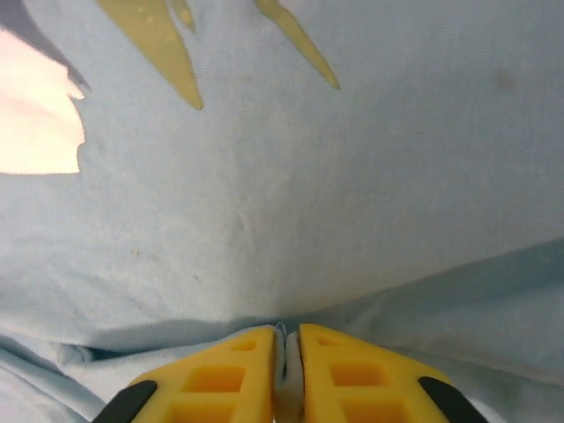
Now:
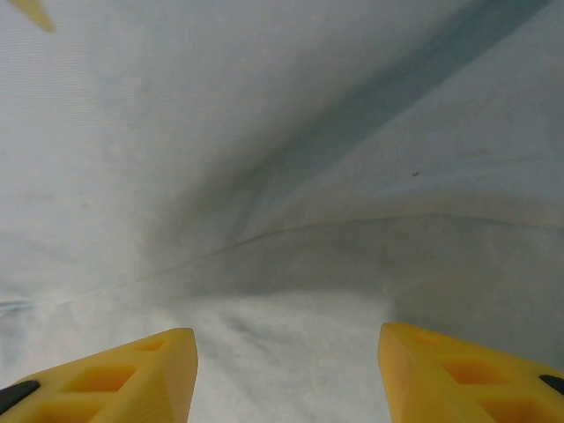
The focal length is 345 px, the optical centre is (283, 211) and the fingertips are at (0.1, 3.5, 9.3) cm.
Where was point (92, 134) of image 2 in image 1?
[220, 217]
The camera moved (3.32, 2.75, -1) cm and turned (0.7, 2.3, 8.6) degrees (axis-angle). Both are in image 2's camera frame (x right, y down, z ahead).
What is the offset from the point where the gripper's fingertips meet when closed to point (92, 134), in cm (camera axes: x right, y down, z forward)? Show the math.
In image 1: (220, 217)
Lens distortion: small
Corrected for the turn = (220, 217) rotated by (-0.7, -2.3, -8.6) degrees = (208, 232)
Shift in x = 208 - 92 = 116 px
Pixels from centre = 208 - 283 = -75 px
Depth = (focal length * move right - pixels from centre * move ahead) / shift = (345 * 3.32 - (-75) * (-1)) / 116 = (1145.4 - 75) / 116 = 1070.4 / 116 = 9.2 cm
Right of the camera = (x - centre x) * depth / focal length = (92 - 283) * 9.2 / 345 = -5.1 cm
Down from the camera = (y - centre y) * depth / focal length = (134 - 211) * 9.2 / 345 = -2.1 cm
Offset = (right, down, depth) - fingertips = (-5.1, -2.1, 9.2) - (0.1, 3.5, 9.3) = (-5.2, -5.6, -0.1) cm
Is that point where the fingertips would close? no
